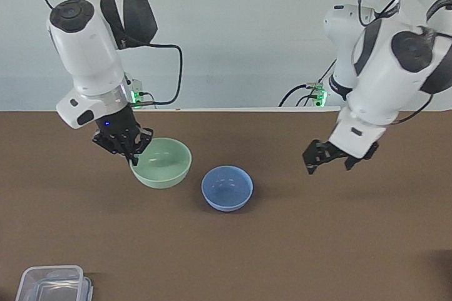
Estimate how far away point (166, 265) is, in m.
0.938
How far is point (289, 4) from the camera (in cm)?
161.8
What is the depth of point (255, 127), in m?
1.212
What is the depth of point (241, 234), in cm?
99.0
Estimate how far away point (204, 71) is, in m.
1.868
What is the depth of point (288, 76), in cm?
193.0
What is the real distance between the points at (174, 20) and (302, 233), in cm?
114.6
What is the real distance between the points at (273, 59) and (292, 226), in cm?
109.6
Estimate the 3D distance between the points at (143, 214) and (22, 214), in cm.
31.7
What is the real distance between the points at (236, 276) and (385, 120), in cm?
49.5
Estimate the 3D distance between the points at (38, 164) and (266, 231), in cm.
67.9
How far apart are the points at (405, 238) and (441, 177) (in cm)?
25.4
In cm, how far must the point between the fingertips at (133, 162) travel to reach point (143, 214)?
19.6
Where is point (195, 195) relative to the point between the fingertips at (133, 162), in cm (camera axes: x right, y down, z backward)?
12.2, 8.0, -18.5
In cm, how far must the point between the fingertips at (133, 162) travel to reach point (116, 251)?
24.1
